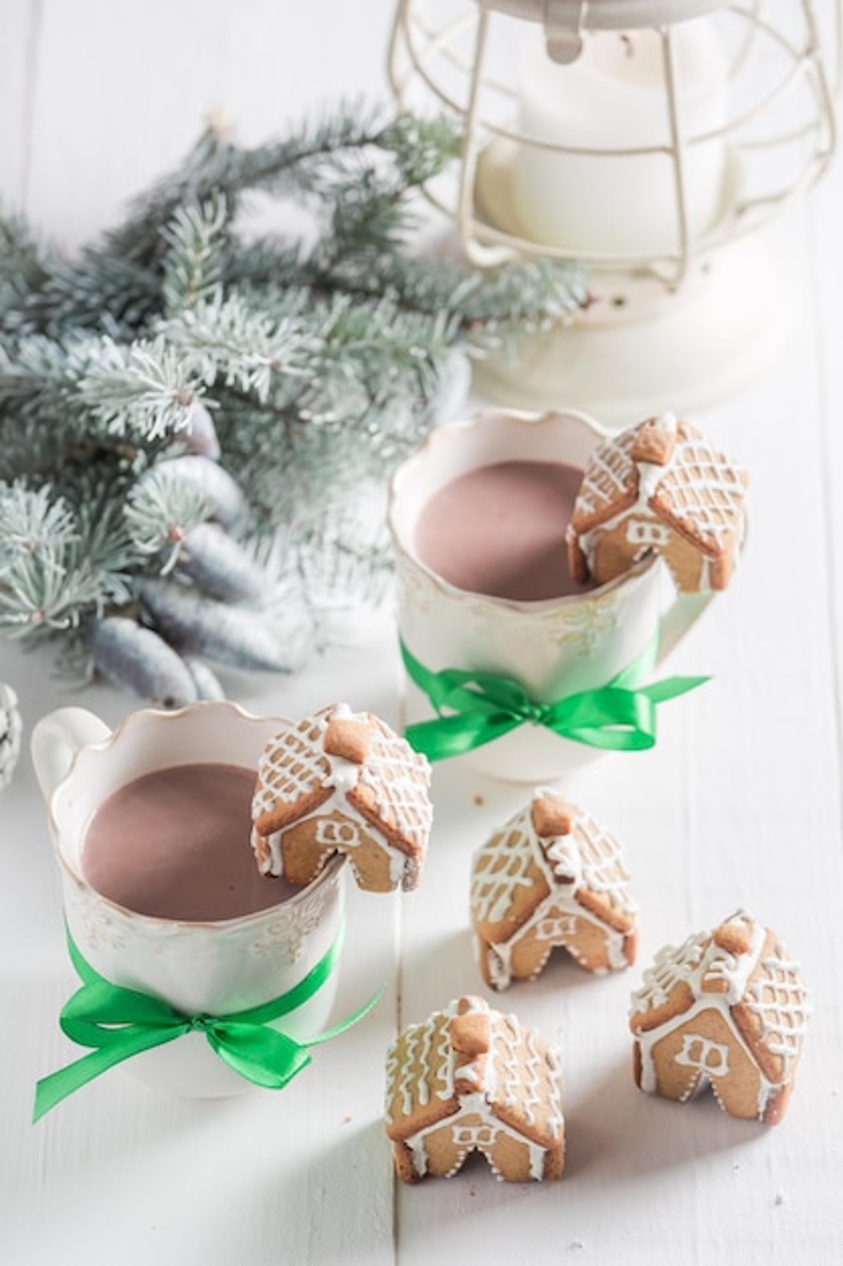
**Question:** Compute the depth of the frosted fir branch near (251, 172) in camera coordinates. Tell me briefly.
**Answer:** It's about 1089 millimetres away.

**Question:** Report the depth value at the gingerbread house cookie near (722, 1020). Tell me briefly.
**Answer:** The depth is 864 millimetres.

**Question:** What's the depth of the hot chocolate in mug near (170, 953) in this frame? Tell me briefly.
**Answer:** About 842 millimetres from the camera.

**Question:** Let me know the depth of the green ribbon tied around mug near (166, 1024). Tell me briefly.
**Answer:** It's 859 millimetres away.

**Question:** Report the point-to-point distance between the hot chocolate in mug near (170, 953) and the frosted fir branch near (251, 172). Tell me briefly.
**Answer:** Estimated: 355 millimetres.

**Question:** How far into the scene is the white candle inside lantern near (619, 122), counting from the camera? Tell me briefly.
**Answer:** It's about 1042 millimetres away.

